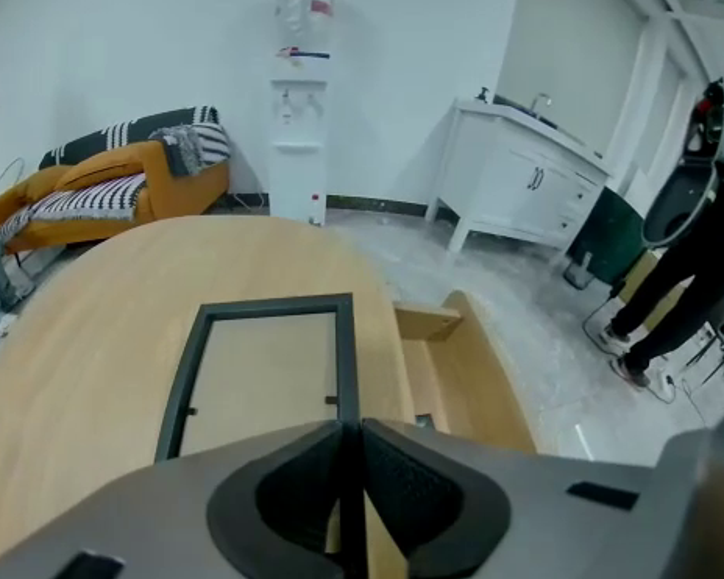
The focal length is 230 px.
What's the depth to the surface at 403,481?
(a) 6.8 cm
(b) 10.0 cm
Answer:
a
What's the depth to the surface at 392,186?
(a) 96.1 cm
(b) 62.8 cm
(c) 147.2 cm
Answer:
c
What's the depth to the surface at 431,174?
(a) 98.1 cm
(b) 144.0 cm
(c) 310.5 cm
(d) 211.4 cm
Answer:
b
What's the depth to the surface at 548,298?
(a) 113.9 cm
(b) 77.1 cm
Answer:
a
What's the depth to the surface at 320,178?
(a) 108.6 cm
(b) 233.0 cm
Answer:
a
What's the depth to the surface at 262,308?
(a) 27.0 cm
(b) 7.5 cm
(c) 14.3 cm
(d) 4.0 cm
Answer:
c
